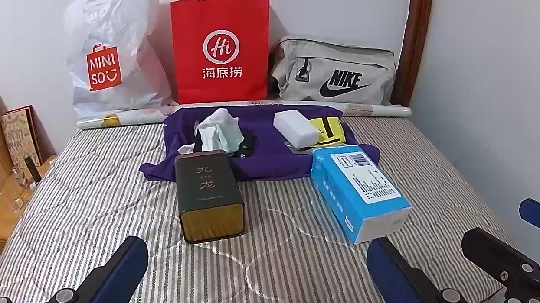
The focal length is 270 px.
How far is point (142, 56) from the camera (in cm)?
51.6
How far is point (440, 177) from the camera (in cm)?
46.4
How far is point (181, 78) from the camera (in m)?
0.609
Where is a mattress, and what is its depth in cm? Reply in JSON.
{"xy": [262, 274], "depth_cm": 30.0}
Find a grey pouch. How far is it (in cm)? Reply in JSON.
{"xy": [336, 75], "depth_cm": 62.2}
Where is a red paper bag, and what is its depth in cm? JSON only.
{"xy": [221, 49], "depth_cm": 57.6}
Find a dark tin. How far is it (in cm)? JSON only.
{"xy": [210, 196], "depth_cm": 31.5}
